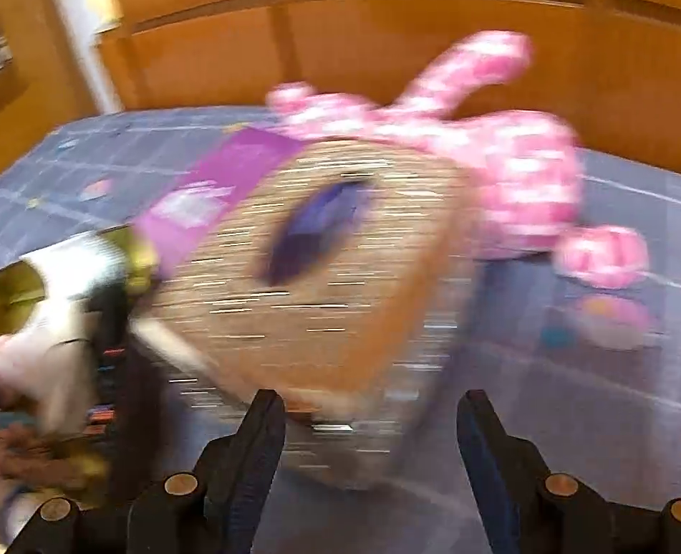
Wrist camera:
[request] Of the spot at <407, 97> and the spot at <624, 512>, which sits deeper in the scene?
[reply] The spot at <407, 97>
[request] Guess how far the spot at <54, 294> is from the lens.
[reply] Approx. 35.1 centimeters
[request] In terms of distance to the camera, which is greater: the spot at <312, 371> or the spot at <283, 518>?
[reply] The spot at <283, 518>
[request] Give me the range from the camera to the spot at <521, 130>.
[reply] Approx. 23.2 centimeters
